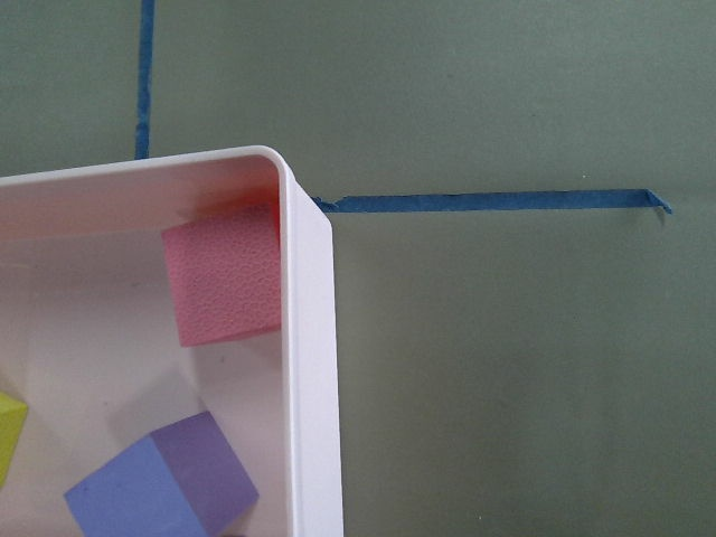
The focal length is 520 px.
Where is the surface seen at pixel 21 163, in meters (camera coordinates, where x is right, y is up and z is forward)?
(-0.239, 0.073, 0.365)

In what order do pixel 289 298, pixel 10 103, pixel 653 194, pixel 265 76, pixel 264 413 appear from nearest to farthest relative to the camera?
pixel 289 298, pixel 653 194, pixel 264 413, pixel 265 76, pixel 10 103

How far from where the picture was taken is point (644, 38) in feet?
0.936

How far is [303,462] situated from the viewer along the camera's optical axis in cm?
21.6

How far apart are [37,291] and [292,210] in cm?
23.6

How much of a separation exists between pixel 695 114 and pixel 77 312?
1.279 feet

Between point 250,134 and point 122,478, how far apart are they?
209 mm

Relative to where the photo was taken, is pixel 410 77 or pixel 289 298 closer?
pixel 289 298

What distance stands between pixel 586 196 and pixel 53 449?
367 millimetres

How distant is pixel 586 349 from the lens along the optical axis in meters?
0.280

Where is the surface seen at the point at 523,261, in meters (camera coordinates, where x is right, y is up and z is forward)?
(0.092, 0.003, 0.290)

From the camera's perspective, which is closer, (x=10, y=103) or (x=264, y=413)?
(x=264, y=413)

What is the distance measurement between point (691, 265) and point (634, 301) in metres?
0.034

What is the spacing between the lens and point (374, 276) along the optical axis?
1.003ft

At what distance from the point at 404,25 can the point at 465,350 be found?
199 millimetres

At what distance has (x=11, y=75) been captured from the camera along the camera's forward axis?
37.3 centimetres

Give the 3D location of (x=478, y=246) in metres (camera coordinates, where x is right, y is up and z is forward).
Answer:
(0.068, 0.012, 0.295)

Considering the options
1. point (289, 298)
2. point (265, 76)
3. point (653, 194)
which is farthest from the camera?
point (265, 76)

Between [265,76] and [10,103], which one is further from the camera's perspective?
[10,103]

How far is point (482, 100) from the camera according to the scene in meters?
0.301

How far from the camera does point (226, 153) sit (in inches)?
8.56

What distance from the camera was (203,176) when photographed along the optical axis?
0.238 meters

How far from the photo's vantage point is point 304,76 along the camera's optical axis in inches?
12.82
